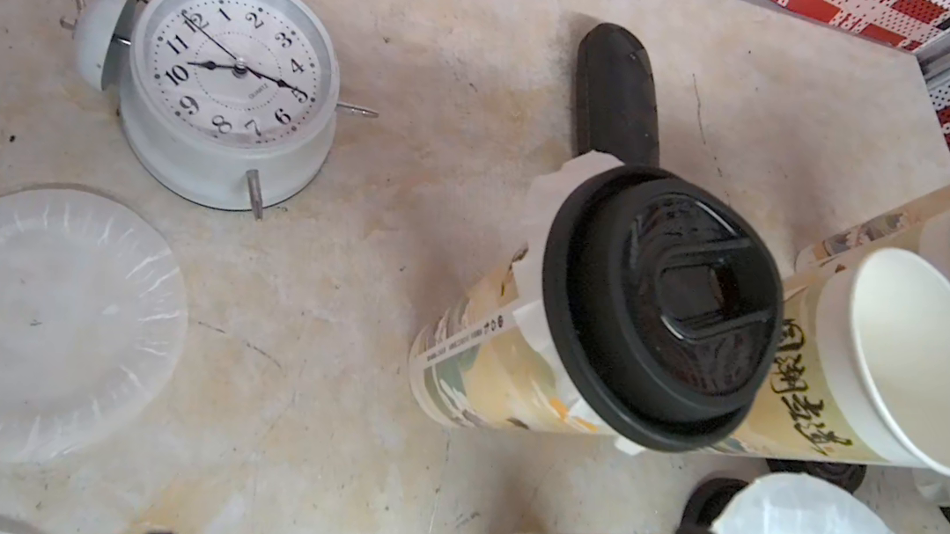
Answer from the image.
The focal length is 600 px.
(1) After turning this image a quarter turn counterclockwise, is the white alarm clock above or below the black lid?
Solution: below
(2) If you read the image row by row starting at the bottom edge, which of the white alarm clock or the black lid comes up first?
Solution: the black lid
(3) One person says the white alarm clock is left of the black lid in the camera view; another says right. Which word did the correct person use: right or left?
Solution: left
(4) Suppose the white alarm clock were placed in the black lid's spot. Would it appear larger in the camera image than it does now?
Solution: yes
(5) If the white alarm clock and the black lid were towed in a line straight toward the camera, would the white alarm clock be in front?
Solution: no
